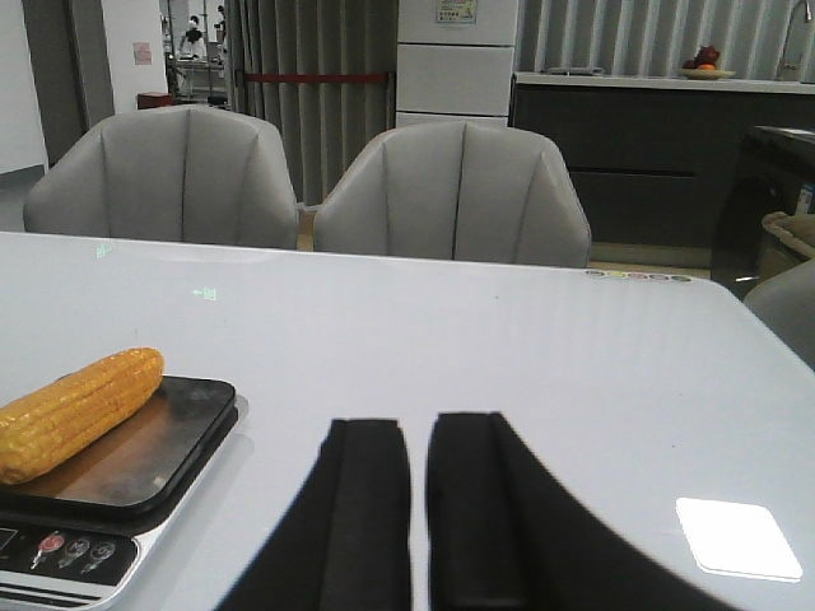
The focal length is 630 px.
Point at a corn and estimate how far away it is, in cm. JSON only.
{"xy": [64, 416], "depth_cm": 36.2}
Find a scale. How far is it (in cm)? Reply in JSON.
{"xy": [80, 527], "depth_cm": 34.5}
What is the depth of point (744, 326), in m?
0.697
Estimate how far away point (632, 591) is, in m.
0.069
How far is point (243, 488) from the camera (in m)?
0.411
